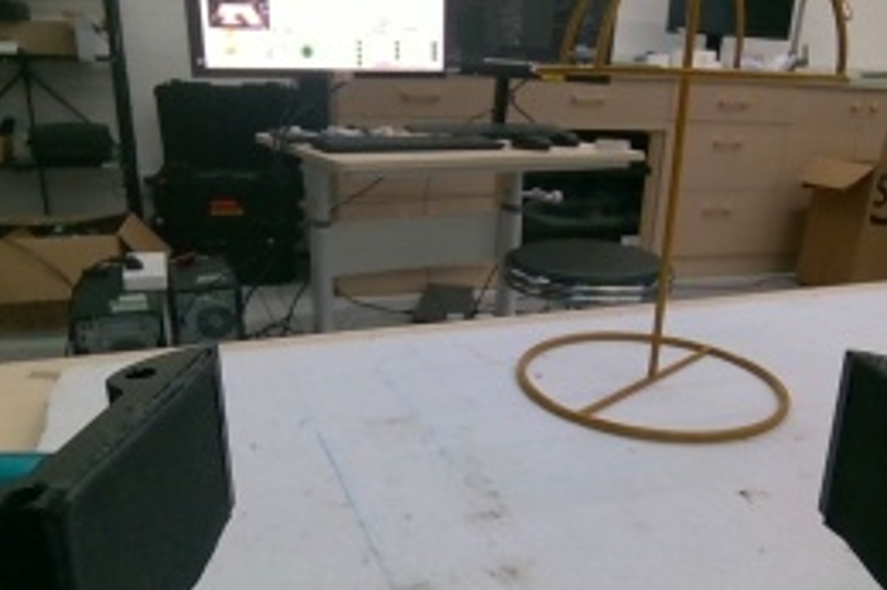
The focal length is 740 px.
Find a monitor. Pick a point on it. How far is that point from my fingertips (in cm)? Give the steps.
Where the fingertips would meet: pixel (517, 400), depth ≈ 11.4 cm
Monitor: pixel (301, 5), depth ≈ 164.9 cm
Forward = object depth − fingertip depth = 164.9 − 11.4 = 153.5 cm
Right of the fingertips ≈ -35.0 cm
Down from the fingertips ≈ -78.2 cm
Straight-line distance = √(forward² + right² + down²) = √(153.5² + (-35.0)² + (-78.2)²) = 175.8 cm
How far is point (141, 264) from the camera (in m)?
1.613
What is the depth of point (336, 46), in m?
1.710
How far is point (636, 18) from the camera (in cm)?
296.7
